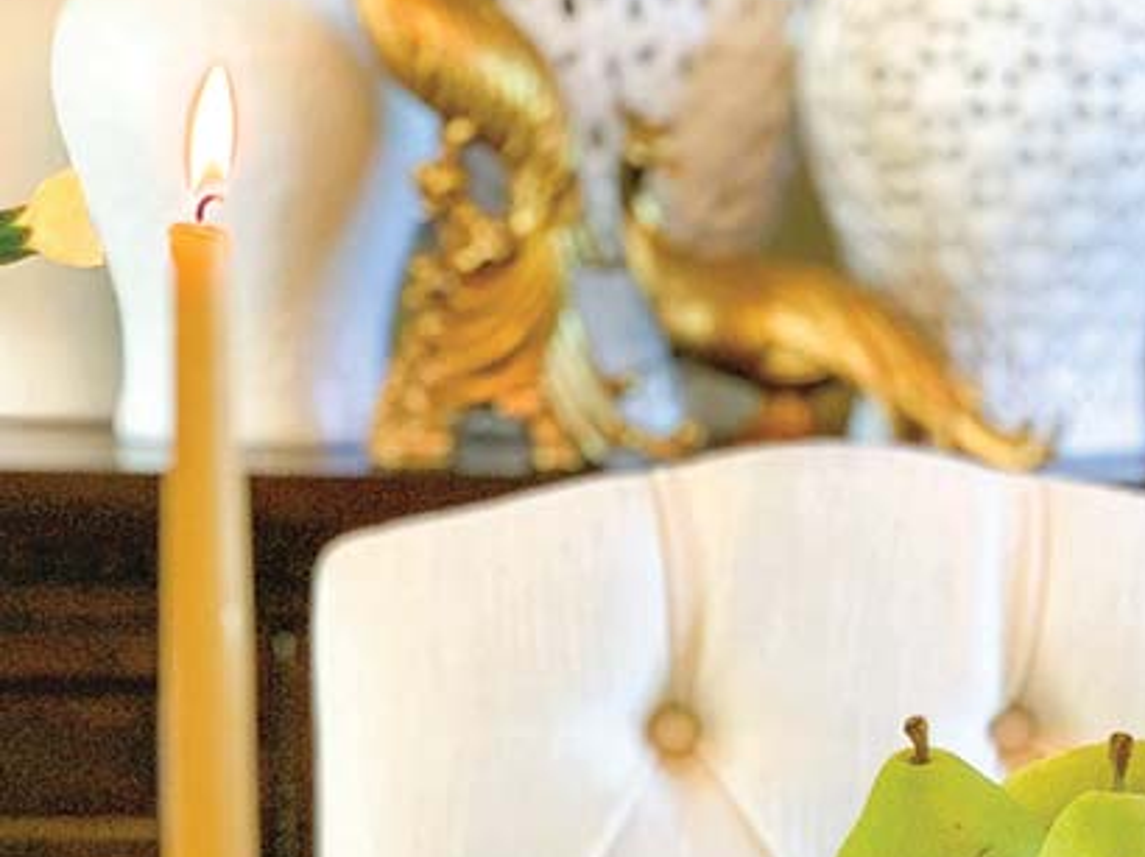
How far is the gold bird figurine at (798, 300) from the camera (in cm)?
385.5
